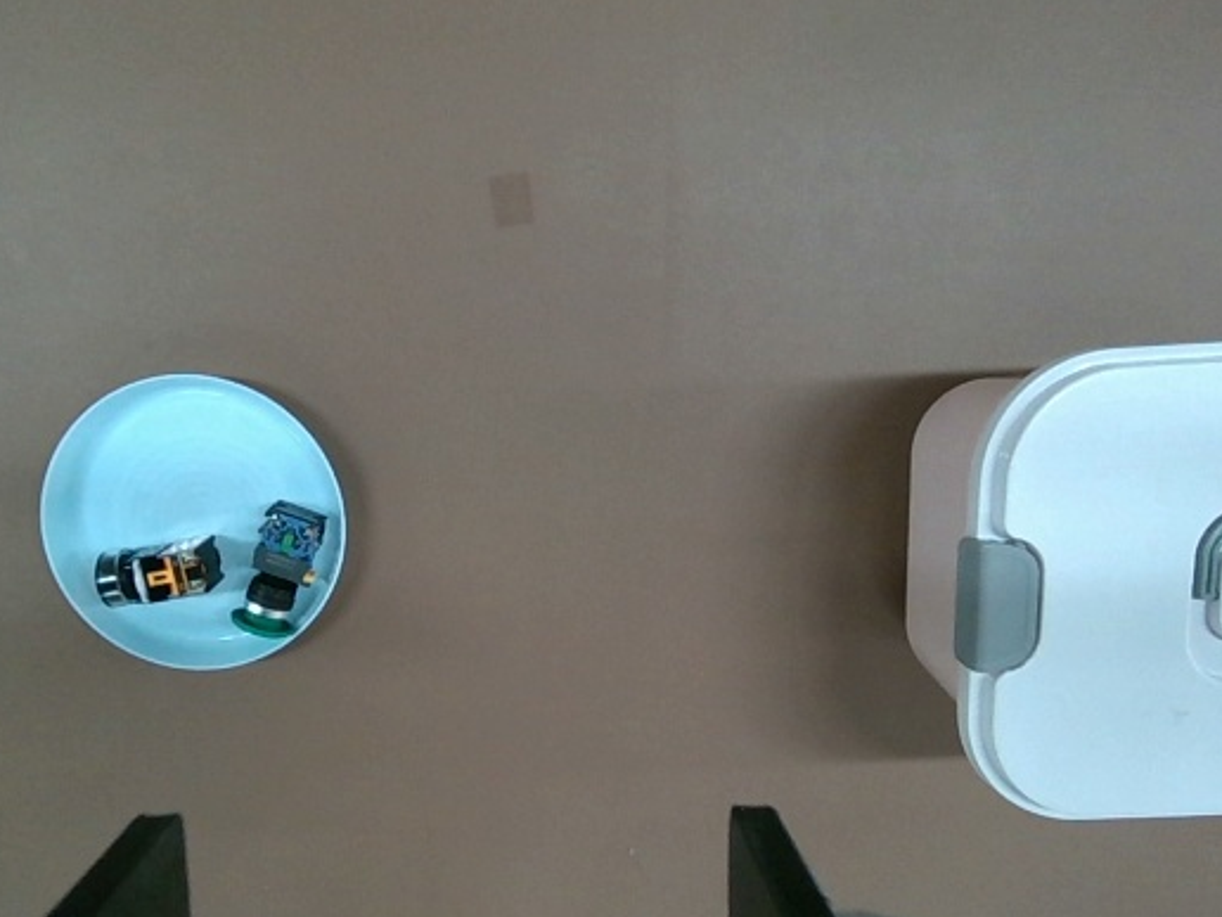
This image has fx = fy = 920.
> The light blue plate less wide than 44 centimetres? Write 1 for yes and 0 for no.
1
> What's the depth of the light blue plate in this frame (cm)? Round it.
56 centimetres
